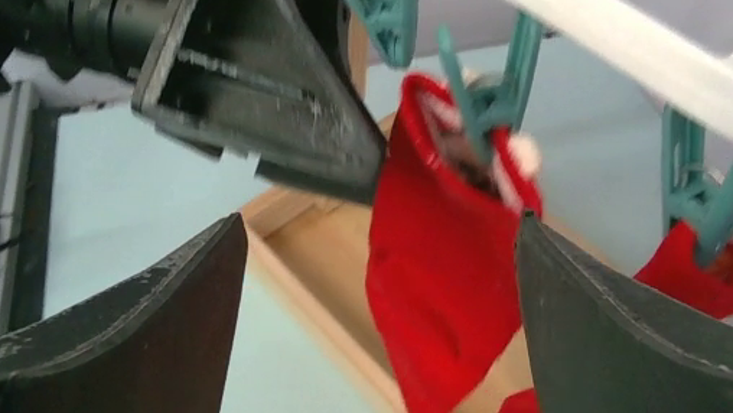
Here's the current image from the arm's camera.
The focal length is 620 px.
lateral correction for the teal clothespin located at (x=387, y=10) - 0.002 m right.
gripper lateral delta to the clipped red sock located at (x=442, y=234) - 0.023 m right.
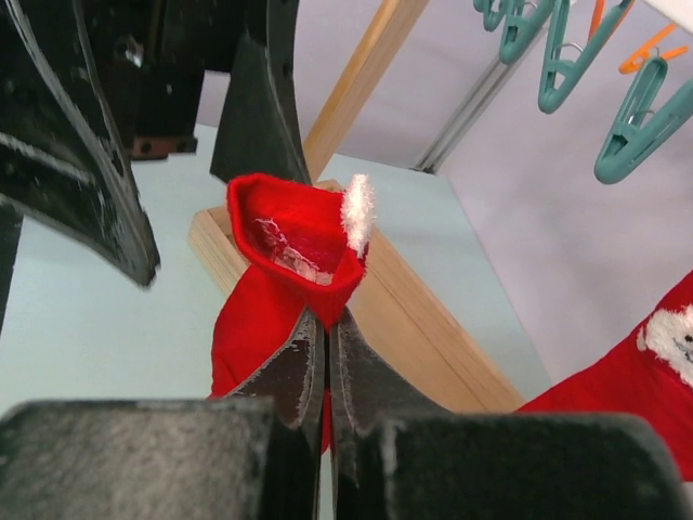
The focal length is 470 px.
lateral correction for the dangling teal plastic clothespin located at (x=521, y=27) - 0.119 m right.
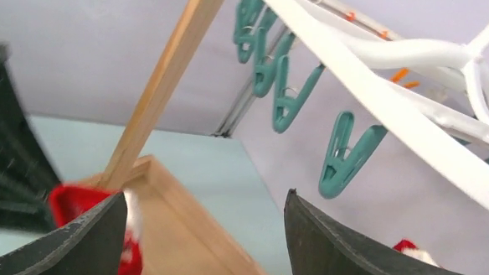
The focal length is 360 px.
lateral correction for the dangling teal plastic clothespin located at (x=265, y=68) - 0.051 m right.
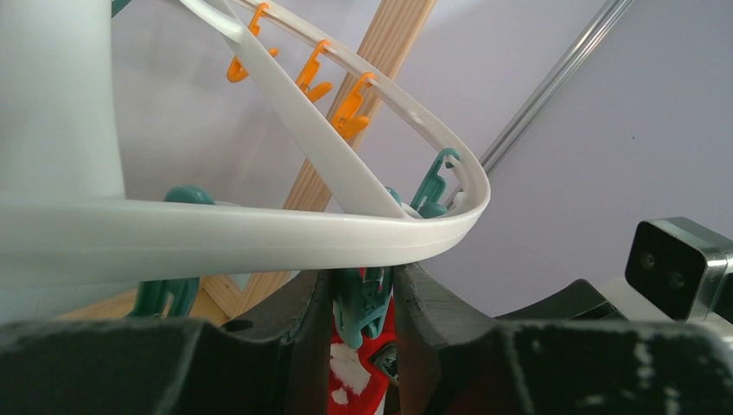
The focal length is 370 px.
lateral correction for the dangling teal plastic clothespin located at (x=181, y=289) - 0.046 m left.
